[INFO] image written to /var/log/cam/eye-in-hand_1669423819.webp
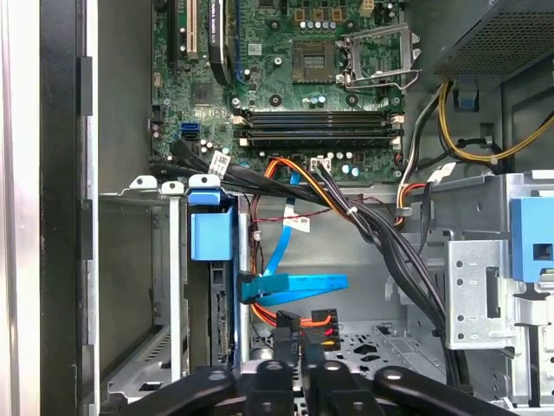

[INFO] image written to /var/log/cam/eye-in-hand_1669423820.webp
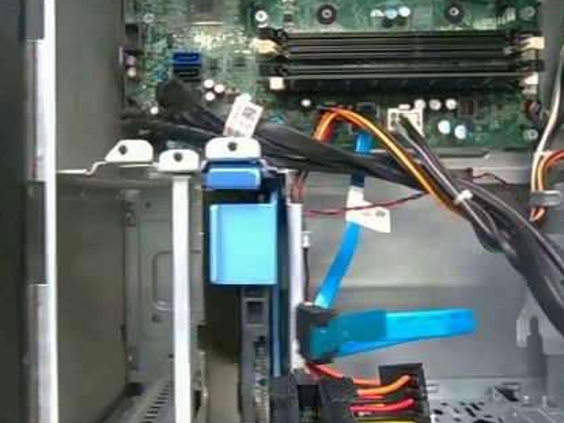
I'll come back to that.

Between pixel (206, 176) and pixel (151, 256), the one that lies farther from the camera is pixel (151, 256).
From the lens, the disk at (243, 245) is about 176 mm away.
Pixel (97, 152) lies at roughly 260 mm from the camera.
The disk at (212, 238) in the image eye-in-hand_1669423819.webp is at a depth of 192 mm.
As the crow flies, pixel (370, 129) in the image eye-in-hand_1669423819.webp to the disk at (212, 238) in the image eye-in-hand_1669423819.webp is 210 mm.
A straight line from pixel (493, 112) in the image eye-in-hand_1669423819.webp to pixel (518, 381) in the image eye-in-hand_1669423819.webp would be 266 mm long.
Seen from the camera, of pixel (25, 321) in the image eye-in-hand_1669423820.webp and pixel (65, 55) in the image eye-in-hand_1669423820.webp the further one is pixel (65, 55) in the image eye-in-hand_1669423820.webp.
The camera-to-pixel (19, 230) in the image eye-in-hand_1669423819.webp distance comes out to 347 mm.
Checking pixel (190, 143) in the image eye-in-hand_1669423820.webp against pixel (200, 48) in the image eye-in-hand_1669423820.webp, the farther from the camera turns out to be pixel (200, 48) in the image eye-in-hand_1669423820.webp.
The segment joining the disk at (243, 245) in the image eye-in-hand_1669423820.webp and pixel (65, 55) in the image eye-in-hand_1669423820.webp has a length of 119 mm.
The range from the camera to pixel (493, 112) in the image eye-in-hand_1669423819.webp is 349 mm.
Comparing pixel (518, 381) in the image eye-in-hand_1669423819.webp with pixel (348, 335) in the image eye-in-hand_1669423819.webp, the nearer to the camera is pixel (518, 381) in the image eye-in-hand_1669423819.webp.
